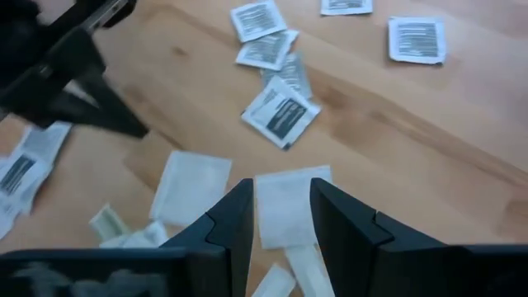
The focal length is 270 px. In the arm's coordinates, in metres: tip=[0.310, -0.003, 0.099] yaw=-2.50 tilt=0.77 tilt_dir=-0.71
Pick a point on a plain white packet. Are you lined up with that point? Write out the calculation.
Plain white packet: pixel (285, 207)
Where the gripper would land if lowered vertically: (304, 224)
Gap right in the image ≈ -0.015 m
Gap up in the image ≈ 0.014 m
Image right, in the arm's axes = (cos(yaw), sin(yaw)) = (cos(-2.50), sin(-2.50)) = (-0.801, -0.598)
Image up, in the arm's axes = (-sin(yaw), cos(yaw)) = (0.598, -0.801)
Move = gap right × image right + gap up × image up = -0.015 × (-0.801, -0.598) + 0.014 × (0.598, -0.801) = (0.020, -0.002) m
Target = tip + move = (0.310, -0.003) + (0.020, -0.002) = (0.330, -0.005) m
Distance to move = √(0.020² + (-0.002)²) = 0.02010 m
Lined up (within 0.02 m)? 0.02010 ≥ 0.02, so no
